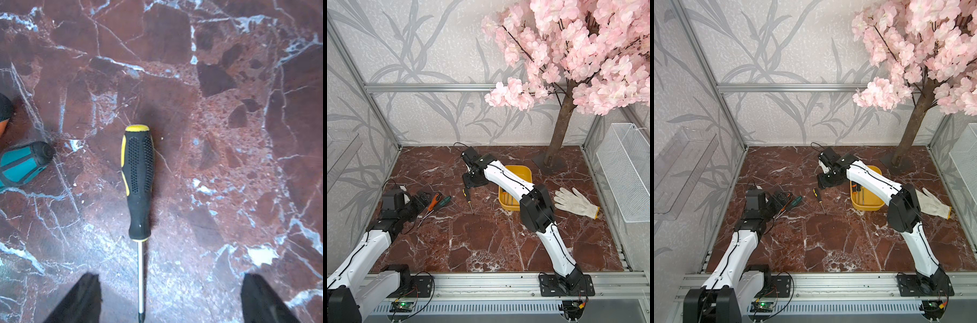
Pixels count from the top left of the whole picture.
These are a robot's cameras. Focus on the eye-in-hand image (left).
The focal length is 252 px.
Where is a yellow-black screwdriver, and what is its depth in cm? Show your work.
Position in the image: (138, 182)
Endpoints: (138, 124), (138, 318)
Size in pixels = 318 - 124 = 194 px
Physical size: about 15.6 cm
Distance from the camera = focal length * physical size / size in pixels = 252 * 15.6 / 194 = 20.3 cm
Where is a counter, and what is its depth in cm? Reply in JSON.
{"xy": [246, 31], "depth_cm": 18.6}
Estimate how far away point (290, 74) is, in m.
0.181
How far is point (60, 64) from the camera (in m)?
0.218
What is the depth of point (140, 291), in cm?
20.9
